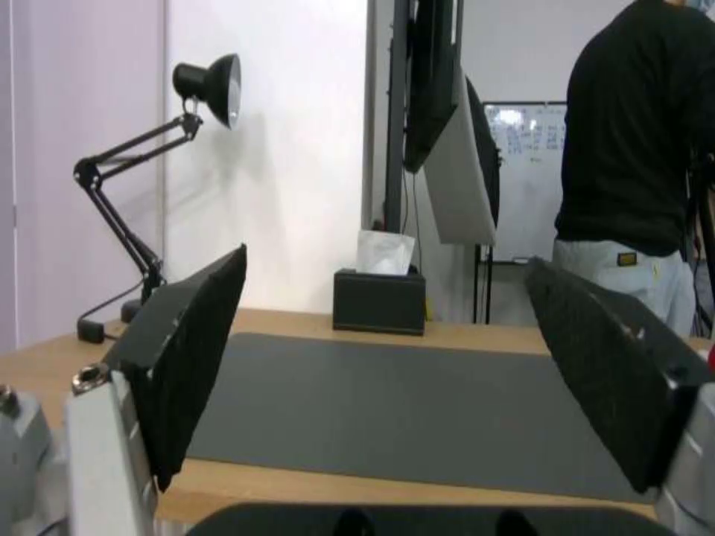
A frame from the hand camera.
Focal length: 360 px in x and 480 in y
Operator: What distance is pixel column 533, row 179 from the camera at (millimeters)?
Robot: Around 2670 millimeters.
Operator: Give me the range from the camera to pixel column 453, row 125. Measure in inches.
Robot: Around 72.4 inches.
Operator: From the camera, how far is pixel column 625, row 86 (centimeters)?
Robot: Around 106.3 centimeters.
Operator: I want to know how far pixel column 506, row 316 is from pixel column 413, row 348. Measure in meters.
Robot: Around 2.519 meters.
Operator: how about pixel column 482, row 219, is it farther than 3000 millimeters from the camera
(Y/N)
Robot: N.
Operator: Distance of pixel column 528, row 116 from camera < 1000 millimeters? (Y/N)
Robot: N.
